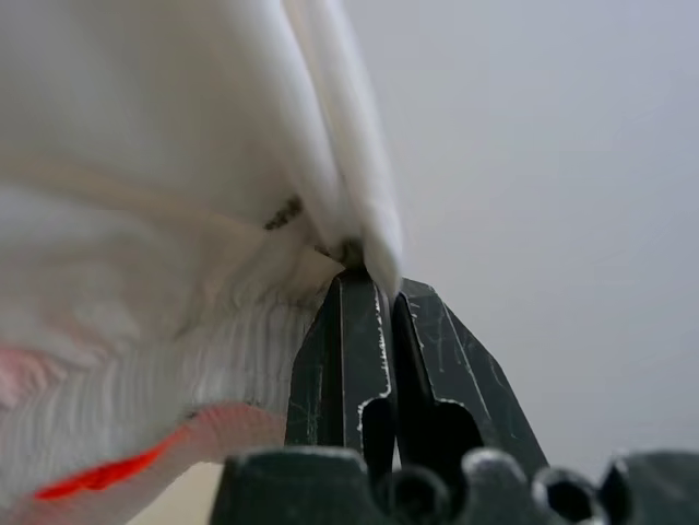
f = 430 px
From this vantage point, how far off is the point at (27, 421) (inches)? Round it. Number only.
5
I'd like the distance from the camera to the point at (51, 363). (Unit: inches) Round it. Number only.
5
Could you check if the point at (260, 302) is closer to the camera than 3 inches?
no
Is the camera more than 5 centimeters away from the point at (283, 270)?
yes
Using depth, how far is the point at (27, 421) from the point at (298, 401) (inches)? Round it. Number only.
4
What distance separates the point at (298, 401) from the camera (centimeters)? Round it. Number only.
6
